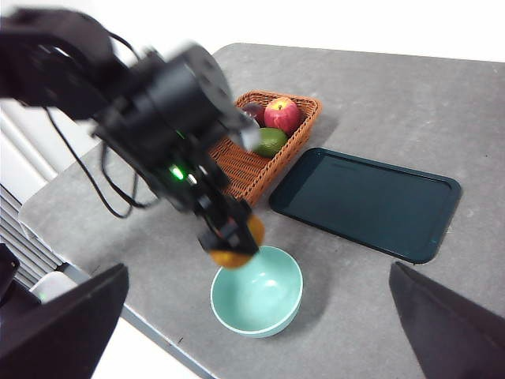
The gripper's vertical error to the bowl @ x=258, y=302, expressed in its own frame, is 0.25 meters down.
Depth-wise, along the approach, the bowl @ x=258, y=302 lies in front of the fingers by 0.29 meters.
